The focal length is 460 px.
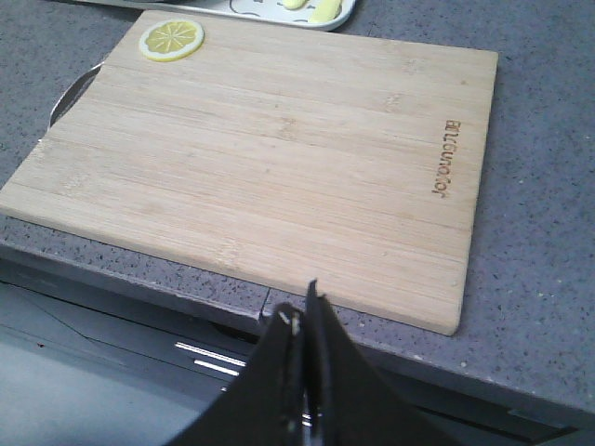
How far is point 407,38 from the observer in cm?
41.6

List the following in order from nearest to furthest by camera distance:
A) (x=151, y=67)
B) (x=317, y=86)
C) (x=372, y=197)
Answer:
(x=372, y=197)
(x=317, y=86)
(x=151, y=67)

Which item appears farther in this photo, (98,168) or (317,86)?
(317,86)

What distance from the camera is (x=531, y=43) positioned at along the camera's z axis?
39.9 cm

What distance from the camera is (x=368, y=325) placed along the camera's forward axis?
0.899 feet

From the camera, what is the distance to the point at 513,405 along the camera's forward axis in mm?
268

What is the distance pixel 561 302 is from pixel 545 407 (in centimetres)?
6.1

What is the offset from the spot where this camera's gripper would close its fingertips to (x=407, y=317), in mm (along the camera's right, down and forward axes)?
(62, 29, 148)

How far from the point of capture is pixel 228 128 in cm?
35.2

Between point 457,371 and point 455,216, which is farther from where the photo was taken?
point 455,216

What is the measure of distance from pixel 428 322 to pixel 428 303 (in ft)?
0.036

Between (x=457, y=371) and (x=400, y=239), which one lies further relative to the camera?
(x=400, y=239)

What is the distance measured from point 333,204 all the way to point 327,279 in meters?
0.054

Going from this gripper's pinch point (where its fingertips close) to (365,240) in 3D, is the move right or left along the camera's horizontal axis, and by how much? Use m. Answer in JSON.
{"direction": "right", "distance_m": 0.042}

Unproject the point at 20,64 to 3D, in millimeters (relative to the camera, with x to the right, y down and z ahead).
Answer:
(-260, -140, 439)

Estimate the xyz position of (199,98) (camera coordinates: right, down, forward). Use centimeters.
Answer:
(-7.7, -9.2, 37.3)

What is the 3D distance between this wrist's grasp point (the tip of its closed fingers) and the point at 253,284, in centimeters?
18.0

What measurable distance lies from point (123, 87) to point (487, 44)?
0.316 metres

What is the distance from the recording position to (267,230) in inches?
11.78

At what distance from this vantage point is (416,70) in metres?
0.368

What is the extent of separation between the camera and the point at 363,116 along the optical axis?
34.6 cm

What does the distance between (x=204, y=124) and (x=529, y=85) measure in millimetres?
261

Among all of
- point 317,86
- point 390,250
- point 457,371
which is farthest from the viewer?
point 317,86

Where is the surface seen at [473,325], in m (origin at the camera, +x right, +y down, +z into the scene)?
(0.105, 0.066, 0.269)

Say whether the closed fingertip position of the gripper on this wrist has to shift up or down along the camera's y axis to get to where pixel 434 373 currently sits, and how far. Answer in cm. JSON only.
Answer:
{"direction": "down", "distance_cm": 6.3}

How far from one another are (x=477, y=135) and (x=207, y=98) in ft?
0.684

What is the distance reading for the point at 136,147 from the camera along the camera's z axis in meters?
0.350
